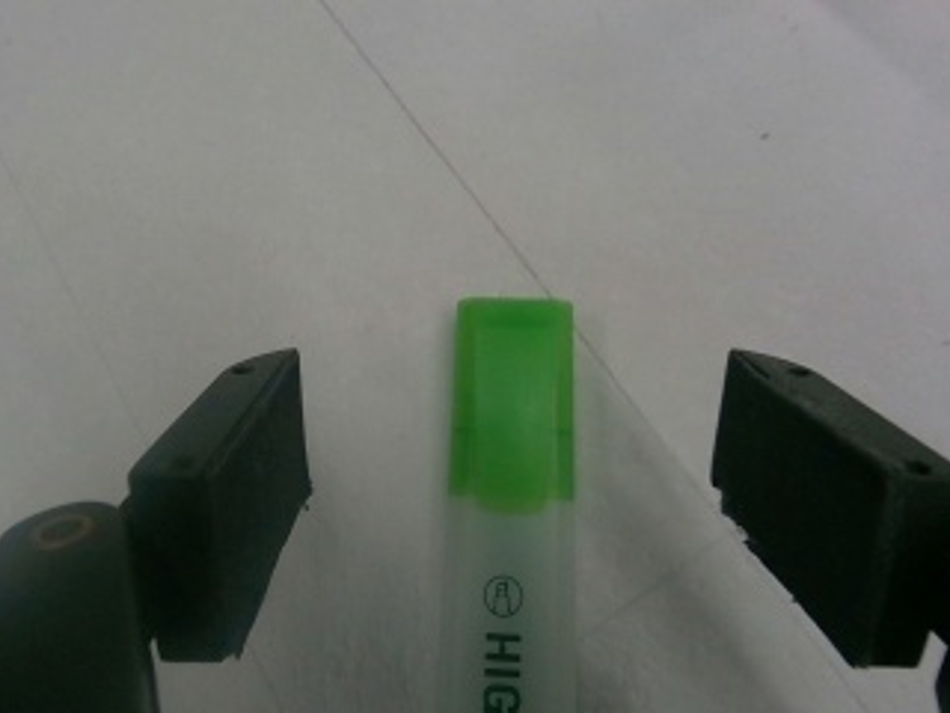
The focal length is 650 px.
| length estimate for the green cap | 40 millimetres |
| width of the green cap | 22 millimetres |
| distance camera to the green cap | 125 millimetres |
